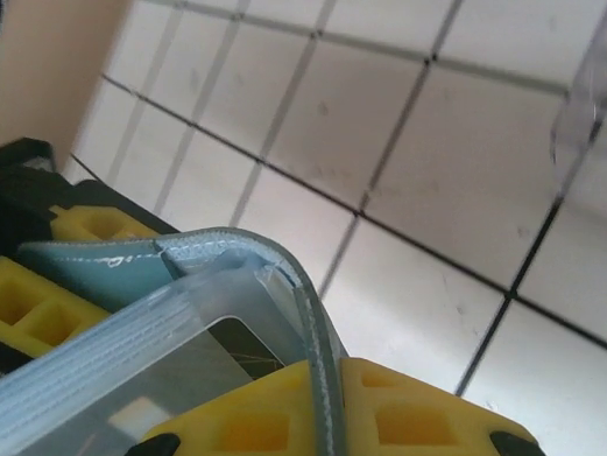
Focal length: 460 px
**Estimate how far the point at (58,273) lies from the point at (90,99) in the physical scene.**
48.7 cm.

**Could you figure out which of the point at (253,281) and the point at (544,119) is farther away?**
The point at (544,119).

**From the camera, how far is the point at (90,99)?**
54.9 cm.

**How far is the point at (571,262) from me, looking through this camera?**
20.2 cm.

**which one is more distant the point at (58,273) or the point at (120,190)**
The point at (120,190).

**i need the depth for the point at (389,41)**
28.5 cm.

